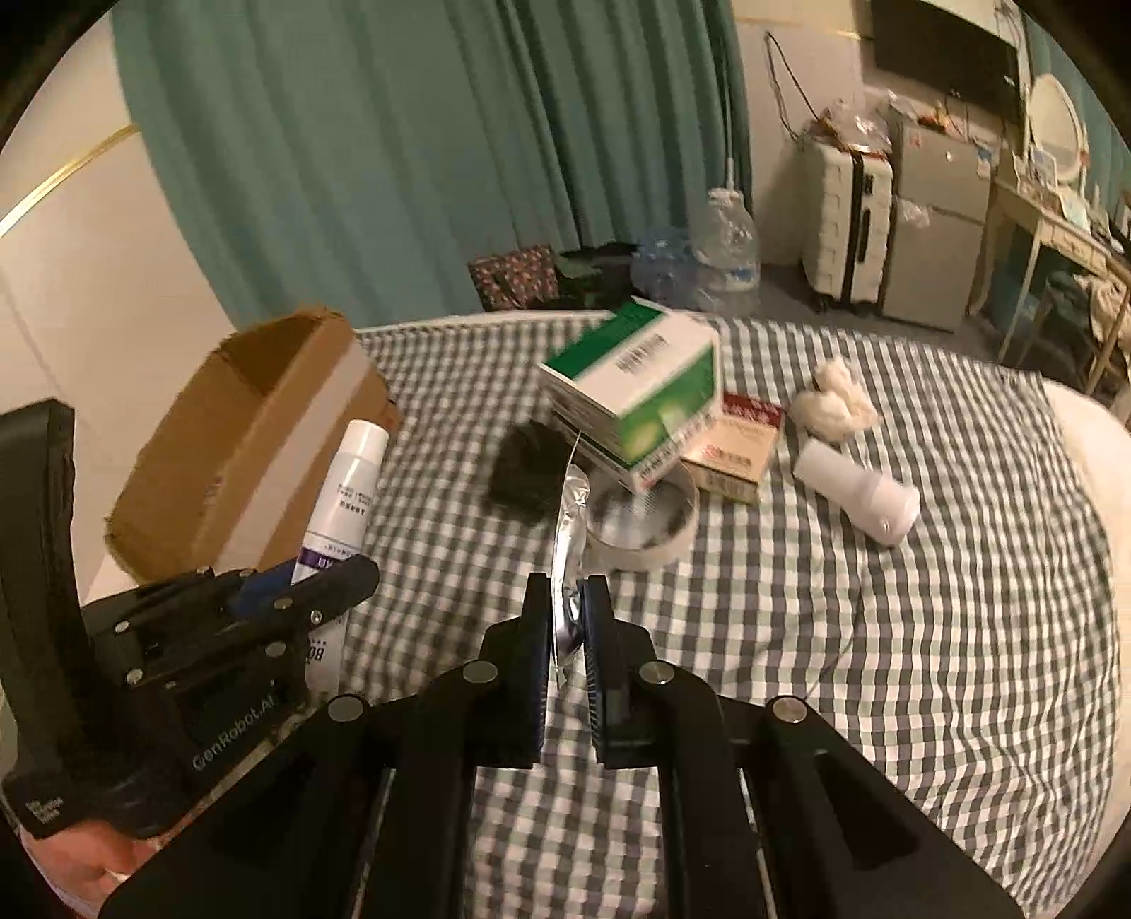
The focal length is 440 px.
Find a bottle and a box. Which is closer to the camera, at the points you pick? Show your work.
Bottle: pixel (336, 531), depth ≈ 15.8 cm
Box: pixel (634, 384), depth ≈ 23.0 cm
Comparison: 15.8 < 23.0
Closer: bottle
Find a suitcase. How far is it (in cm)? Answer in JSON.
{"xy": [846, 186], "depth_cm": 95.0}
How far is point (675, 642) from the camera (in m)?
0.245
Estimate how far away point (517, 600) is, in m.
0.286
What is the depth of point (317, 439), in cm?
29.7
